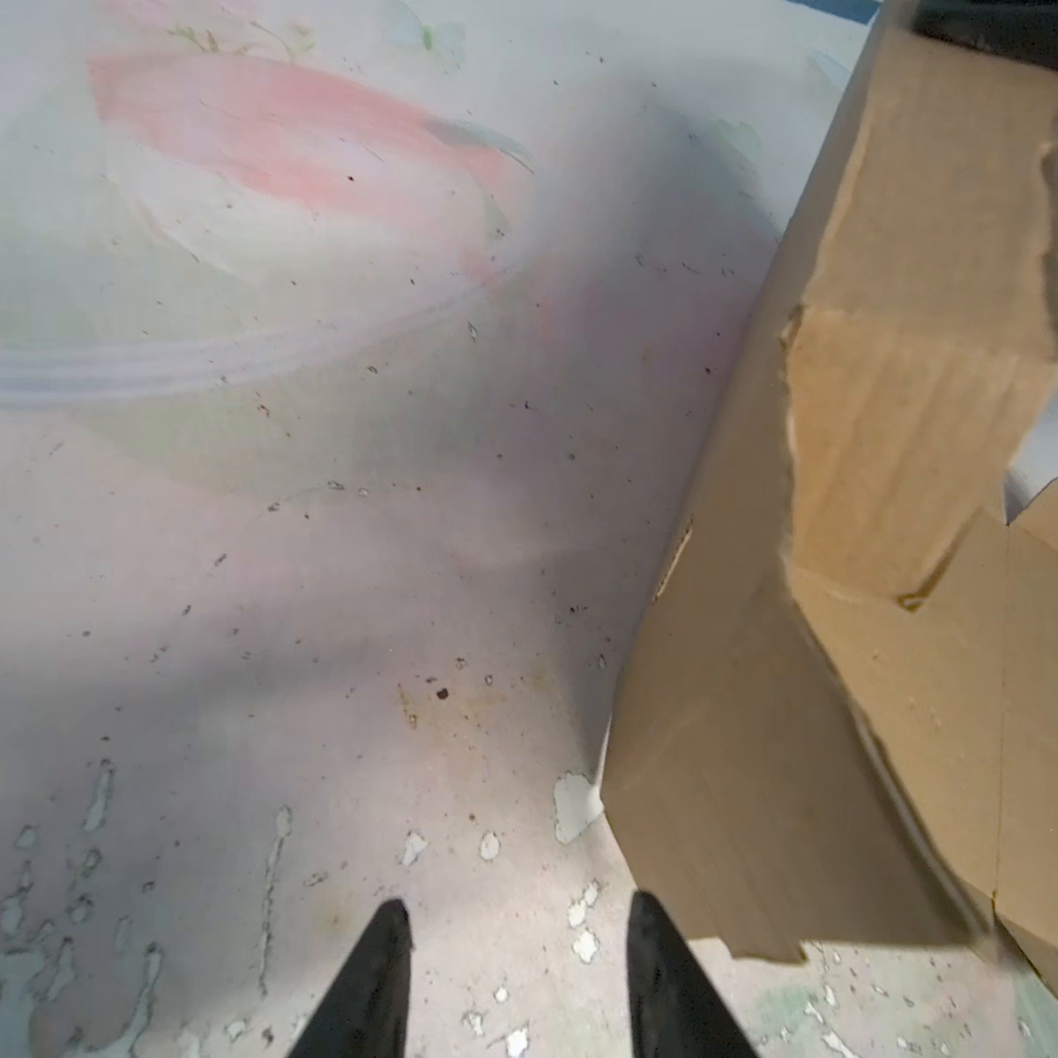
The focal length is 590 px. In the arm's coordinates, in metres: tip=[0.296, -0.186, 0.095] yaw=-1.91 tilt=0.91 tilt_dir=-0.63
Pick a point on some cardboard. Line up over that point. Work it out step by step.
Cardboard: pixel (833, 534)
Where the gripper would land: (397, 889)
Error right in the image: about 0.044 m
Error up in the image: about 0.055 m
Image right, in the arm's axes = (cos(yaw), sin(yaw)) = (cos(-1.91), sin(-1.91)) = (-0.333, -0.943)
Image up, in the arm's axes = (-sin(yaw), cos(yaw)) = (0.943, -0.333)
Move = error right * image right + error up * image up = 0.044 * (-0.333, -0.943) + 0.055 * (0.943, -0.333) = (0.037, -0.060) m
New position = tip + move = (0.296, -0.186) + (0.037, -0.060) = (0.333, -0.246) m
Distance to move = sqrt(0.037^2 + (-0.060)^2) = 0.070 m
Lined up already (within 0.02 m)? 0.070 >= 0.02, so no
